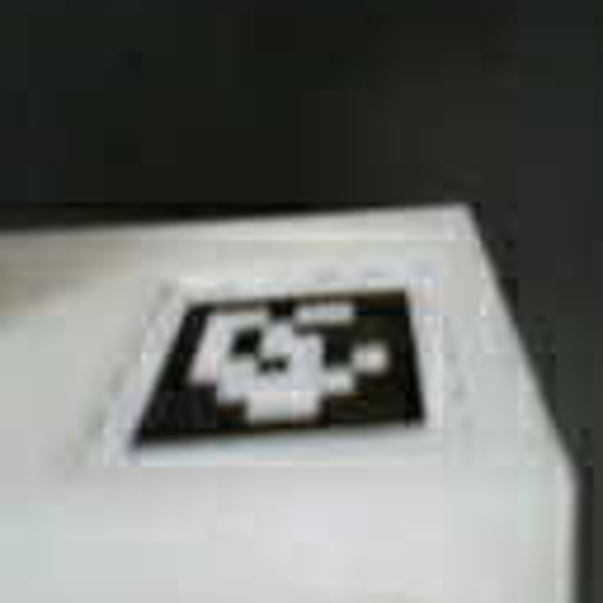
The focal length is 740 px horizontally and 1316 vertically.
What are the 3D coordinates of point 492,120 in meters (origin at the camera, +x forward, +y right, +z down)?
(0.128, 0.033, -0.018)

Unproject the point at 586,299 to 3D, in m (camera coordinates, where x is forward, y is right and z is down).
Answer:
(0.134, 0.053, 0.000)

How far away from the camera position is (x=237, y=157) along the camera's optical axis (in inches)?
5.22

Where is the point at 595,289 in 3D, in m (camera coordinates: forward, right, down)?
(0.133, 0.054, -0.001)

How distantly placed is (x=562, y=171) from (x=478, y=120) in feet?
0.054

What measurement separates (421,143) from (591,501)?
54mm

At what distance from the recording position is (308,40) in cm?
12.8

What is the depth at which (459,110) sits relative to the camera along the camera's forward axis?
128 mm

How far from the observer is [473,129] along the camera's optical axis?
0.423 feet

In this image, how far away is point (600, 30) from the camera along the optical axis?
124 millimetres

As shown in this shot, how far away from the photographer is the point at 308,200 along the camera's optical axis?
0.437 feet

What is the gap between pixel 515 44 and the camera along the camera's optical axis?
0.125 m

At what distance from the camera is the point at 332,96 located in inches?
5.09

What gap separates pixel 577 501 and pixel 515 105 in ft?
0.155

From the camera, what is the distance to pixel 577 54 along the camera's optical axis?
0.125m

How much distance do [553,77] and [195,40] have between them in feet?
0.201
